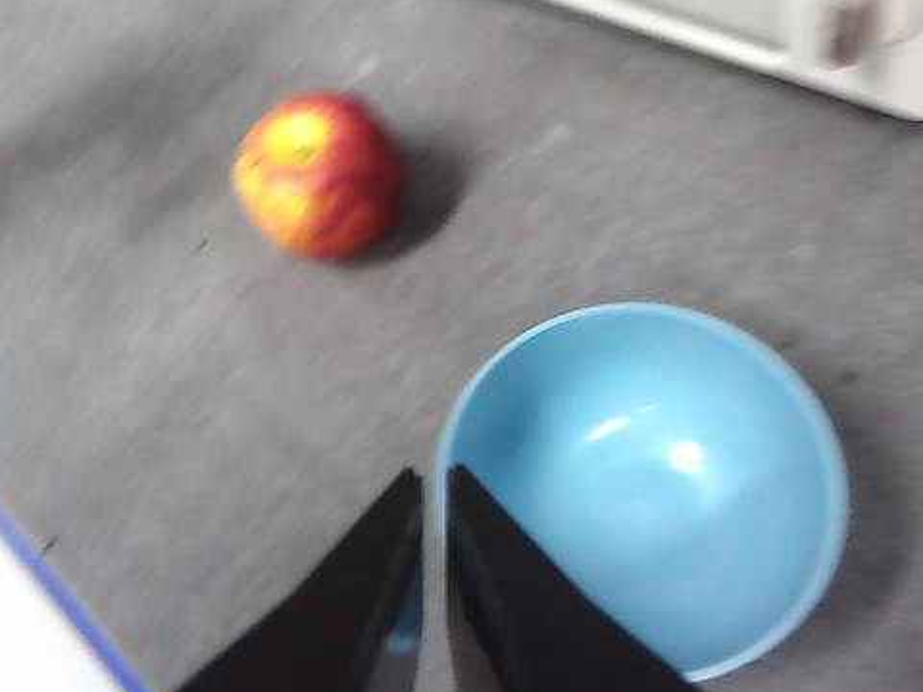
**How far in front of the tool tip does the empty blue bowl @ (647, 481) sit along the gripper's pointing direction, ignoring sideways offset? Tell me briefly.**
16.4cm or so.

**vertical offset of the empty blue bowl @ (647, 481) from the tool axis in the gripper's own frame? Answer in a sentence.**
It's 10.9cm down.

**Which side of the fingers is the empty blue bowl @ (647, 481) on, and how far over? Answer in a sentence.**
It's 7.8cm to the right.

